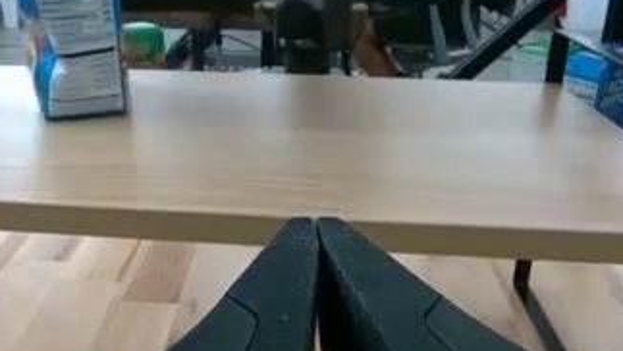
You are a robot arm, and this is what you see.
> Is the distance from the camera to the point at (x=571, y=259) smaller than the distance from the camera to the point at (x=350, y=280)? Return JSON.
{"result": false}
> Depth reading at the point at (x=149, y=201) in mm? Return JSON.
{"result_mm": 227}
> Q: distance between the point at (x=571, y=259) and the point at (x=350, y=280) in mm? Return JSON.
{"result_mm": 162}
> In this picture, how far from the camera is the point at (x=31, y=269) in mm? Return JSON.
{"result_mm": 448}
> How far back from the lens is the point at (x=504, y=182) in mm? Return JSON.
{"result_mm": 255}
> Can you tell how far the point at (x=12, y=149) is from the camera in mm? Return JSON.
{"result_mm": 266}
